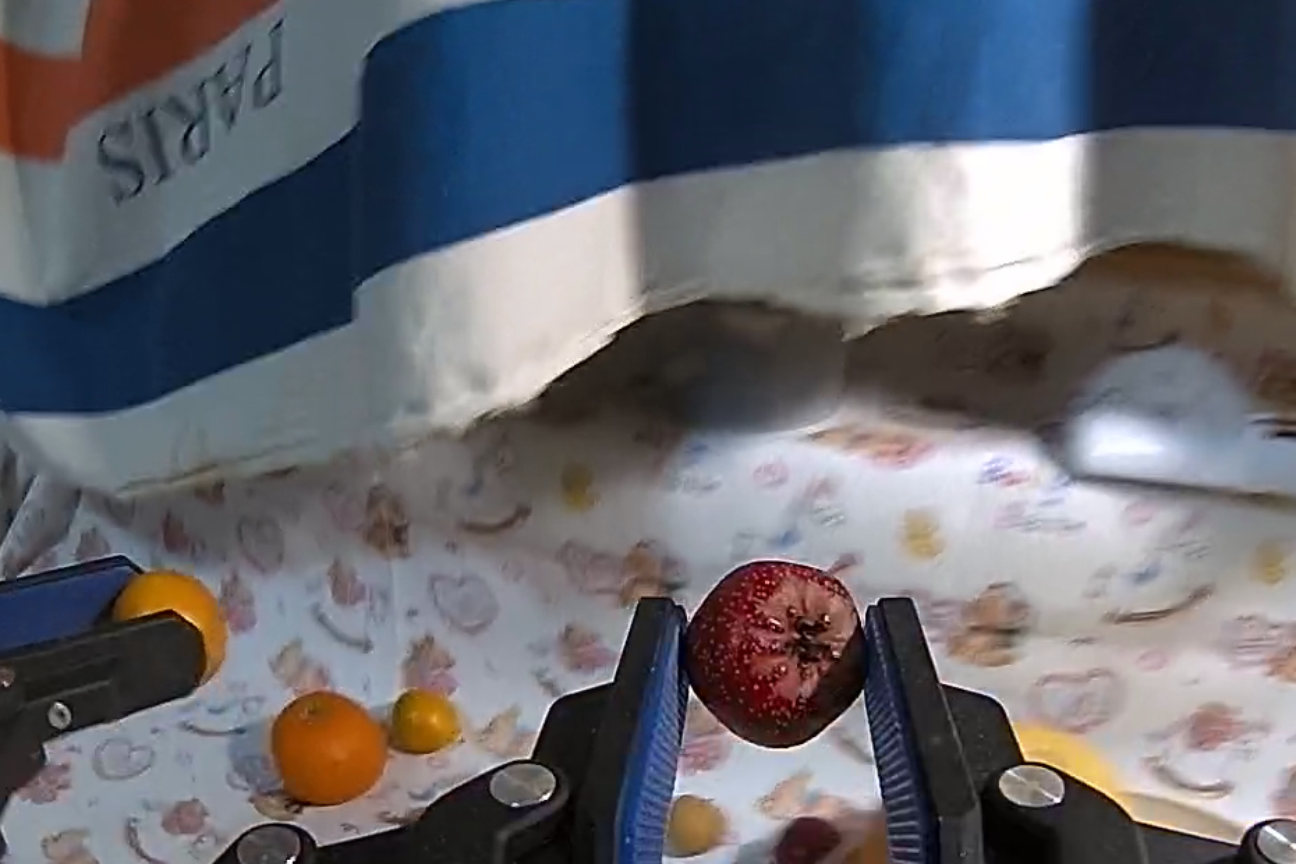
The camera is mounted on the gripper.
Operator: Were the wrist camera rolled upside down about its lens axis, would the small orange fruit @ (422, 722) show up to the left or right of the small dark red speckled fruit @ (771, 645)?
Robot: right
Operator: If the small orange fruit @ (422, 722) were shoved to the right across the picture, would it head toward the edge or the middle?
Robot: the middle
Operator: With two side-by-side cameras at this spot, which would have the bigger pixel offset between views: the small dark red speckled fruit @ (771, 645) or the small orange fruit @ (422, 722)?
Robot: the small dark red speckled fruit
